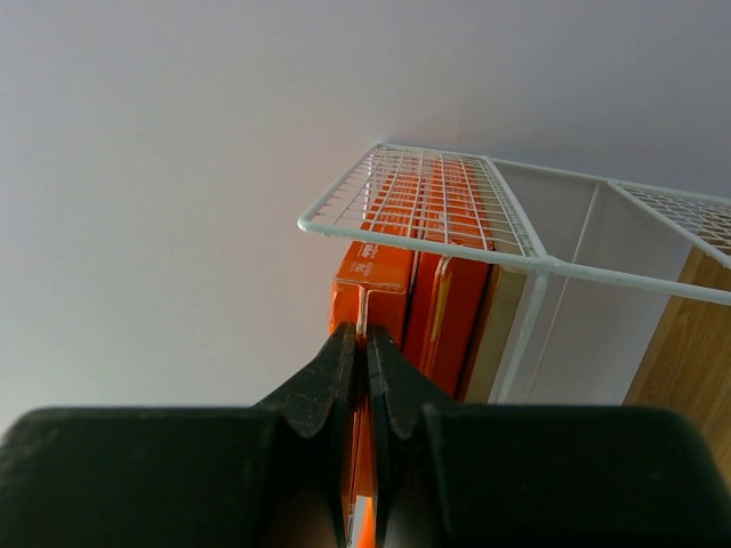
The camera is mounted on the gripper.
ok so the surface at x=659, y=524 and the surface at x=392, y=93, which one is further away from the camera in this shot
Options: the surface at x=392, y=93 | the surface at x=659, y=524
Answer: the surface at x=392, y=93
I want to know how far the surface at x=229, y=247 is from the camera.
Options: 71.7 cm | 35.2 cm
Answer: 35.2 cm
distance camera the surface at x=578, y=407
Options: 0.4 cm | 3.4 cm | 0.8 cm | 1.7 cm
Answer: 3.4 cm
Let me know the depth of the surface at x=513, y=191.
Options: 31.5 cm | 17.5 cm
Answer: 31.5 cm
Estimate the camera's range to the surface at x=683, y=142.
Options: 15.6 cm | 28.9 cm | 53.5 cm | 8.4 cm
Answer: 28.9 cm
